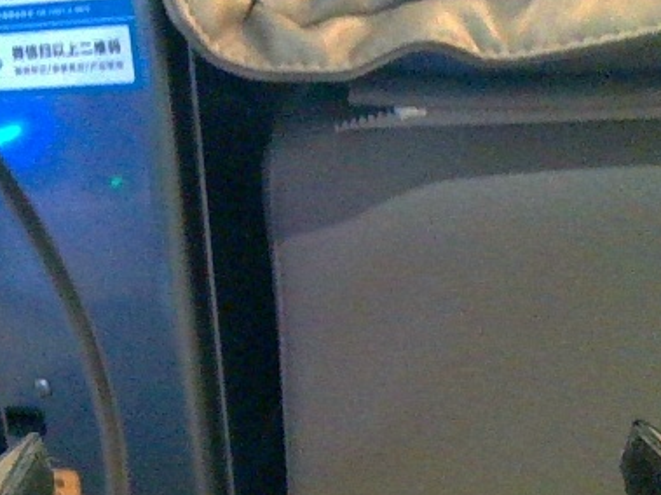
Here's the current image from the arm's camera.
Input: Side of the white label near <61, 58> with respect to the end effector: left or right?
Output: Left, I think.
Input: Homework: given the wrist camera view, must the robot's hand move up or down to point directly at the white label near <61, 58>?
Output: Up, in its own frame.
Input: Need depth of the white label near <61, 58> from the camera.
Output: About 25.3 cm from the camera.
